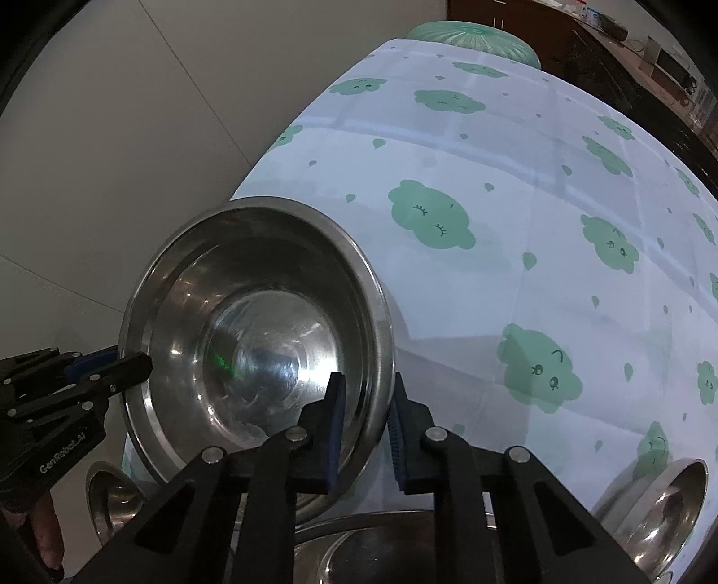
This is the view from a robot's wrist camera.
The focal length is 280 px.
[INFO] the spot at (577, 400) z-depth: 12.8 centimeters
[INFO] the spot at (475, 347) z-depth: 15.1 centimeters
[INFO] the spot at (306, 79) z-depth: 51.8 centimeters
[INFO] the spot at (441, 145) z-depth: 19.6 centimeters
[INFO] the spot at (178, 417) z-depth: 14.2 centimeters
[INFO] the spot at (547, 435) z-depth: 12.7 centimeters
